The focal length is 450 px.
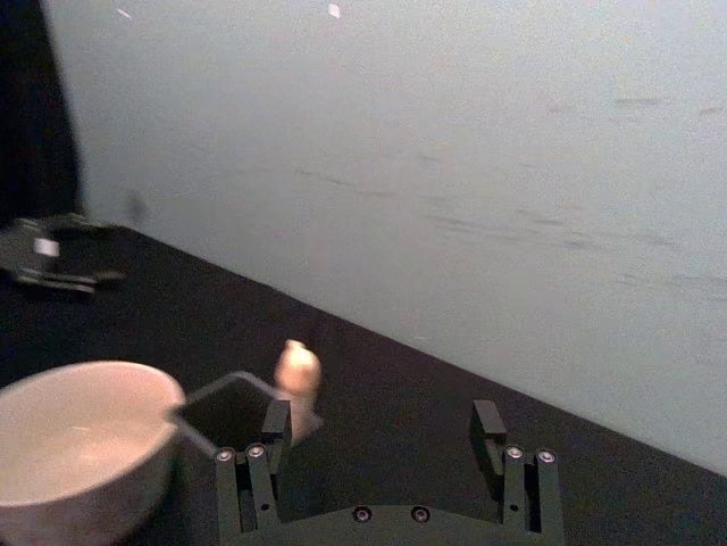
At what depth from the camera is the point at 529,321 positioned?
44.5cm

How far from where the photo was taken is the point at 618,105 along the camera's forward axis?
0.350m

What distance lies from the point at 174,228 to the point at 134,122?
0.638 ft

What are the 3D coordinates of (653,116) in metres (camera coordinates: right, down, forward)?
(0.224, -0.120, 0.338)

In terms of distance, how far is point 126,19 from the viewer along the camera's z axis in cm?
70.7

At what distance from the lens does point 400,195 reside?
0.495 meters

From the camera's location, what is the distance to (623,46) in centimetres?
33.7

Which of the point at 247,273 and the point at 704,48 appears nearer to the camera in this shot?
the point at 704,48

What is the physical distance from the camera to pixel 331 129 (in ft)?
1.731

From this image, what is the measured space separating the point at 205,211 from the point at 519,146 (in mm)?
509

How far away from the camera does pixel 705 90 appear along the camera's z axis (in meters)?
0.316

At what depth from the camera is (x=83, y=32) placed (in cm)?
79.3

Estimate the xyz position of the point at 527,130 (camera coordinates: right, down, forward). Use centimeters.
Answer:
(14.8, -12.7, 39.6)

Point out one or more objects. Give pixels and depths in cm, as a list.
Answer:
- spoon (299, 370): 20.3 cm
- cup (78, 444): 33.7 cm

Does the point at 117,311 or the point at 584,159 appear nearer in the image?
the point at 584,159

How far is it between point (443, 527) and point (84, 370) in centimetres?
33.5

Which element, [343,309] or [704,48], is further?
[343,309]

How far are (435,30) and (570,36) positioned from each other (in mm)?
124
